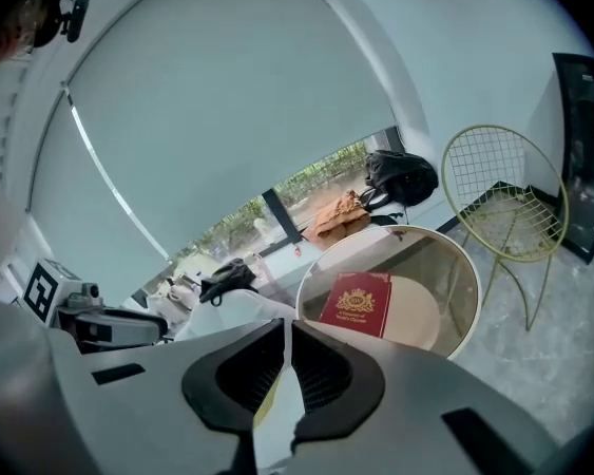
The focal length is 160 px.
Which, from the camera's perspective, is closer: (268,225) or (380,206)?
(380,206)

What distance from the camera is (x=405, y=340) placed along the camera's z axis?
1.587 ft

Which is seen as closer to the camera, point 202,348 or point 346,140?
point 202,348

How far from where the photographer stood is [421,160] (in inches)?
26.76

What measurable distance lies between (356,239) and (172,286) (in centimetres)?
121.4

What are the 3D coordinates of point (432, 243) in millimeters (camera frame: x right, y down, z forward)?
(530, 20, 527)

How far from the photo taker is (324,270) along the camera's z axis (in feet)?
2.34

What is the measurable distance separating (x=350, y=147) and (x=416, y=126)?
0.49 metres

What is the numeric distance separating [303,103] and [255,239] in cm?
112.5

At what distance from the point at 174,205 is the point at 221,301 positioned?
2.085 ft

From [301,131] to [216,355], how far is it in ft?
3.03

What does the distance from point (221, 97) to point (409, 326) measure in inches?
53.32

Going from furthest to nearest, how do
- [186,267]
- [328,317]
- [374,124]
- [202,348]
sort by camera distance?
[186,267] → [374,124] → [328,317] → [202,348]

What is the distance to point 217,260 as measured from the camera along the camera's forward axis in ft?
4.59

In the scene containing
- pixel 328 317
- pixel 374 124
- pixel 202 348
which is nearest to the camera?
pixel 202 348

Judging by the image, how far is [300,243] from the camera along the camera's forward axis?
3.418ft

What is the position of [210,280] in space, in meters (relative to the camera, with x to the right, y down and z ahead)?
(-0.481, 0.239, 0.798)

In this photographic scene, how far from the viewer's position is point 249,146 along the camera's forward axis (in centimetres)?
74.3

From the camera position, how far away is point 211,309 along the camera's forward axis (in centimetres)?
68.4

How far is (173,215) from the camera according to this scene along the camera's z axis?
820 mm

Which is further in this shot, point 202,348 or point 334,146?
point 334,146

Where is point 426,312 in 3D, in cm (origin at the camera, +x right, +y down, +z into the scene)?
(53.0, 30.0, 51.4)

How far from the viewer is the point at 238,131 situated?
70.2 cm
